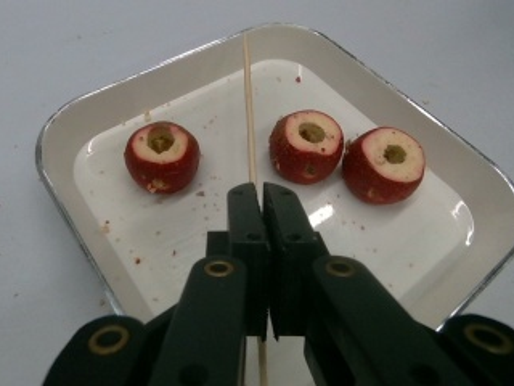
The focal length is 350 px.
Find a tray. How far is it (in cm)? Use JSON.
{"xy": [434, 243], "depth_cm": 13.9}
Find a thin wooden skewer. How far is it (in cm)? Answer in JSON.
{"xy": [244, 44], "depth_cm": 17.5}
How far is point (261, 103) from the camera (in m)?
0.174
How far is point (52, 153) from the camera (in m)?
0.138
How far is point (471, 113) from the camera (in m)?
0.184
